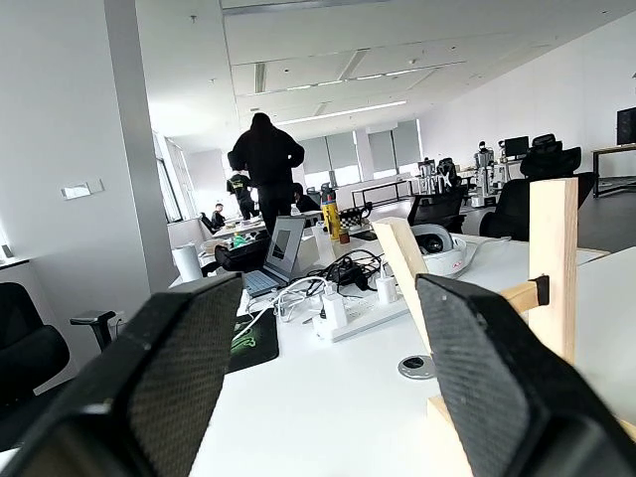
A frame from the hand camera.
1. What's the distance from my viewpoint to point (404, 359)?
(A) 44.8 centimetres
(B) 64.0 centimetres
(A) 44.8 centimetres
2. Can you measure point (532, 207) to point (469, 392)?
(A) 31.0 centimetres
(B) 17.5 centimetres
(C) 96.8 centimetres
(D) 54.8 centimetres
(A) 31.0 centimetres
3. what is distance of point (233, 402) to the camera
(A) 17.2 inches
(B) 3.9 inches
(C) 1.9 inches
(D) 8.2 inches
(A) 17.2 inches
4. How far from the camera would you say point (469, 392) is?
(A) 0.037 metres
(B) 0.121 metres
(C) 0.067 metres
(C) 0.067 metres
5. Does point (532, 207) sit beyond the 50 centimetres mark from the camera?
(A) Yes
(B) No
(B) No
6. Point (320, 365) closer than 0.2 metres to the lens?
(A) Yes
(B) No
(B) No
